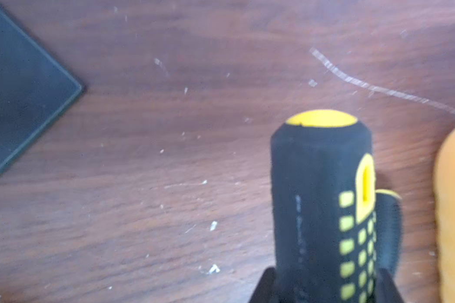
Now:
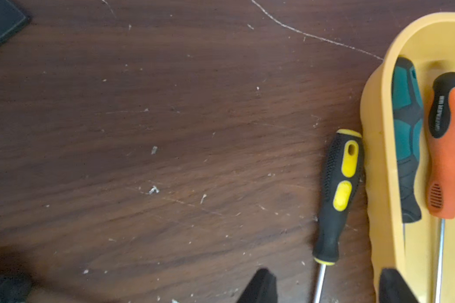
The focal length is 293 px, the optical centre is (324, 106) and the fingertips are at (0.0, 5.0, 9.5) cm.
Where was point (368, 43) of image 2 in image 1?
[443, 94]
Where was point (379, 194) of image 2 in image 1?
out of view
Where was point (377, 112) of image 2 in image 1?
out of view
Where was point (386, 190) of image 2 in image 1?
out of view
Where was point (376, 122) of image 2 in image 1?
out of view
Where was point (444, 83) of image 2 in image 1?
out of view
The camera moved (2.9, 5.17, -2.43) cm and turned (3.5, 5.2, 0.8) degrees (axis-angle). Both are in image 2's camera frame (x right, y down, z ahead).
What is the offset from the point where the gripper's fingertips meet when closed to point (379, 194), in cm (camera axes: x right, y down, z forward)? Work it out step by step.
In image 1: out of view, so can't triangulate
Depth ≈ 18.0 cm
Right of the camera ≈ 3.4 cm
Down from the camera ≈ 5.0 cm
Offset = (right, down, depth) - fingertips = (3.4, 5.0, 18.0) - (0.0, 5.0, 9.5) = (3.4, 0.0, 8.5) cm
Between the fingers? no
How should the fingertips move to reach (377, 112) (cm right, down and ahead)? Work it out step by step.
In image 1: out of view, so can't triangulate
Depth ≈ 17.2 cm
Right of the camera = (x - centre x) · depth / focal length = (377 - 324) · 17.2 / 293 = 3.1 cm
Down from the camera = (y - centre y) · depth / focal length = (112 - 106) · 17.2 / 293 = 0.4 cm
Offset = (right, down, depth) - fingertips = (3.1, 0.4, 17.2) - (0.0, 5.0, 9.5) = (3.1, -4.6, 7.7) cm
Between the fingers? no
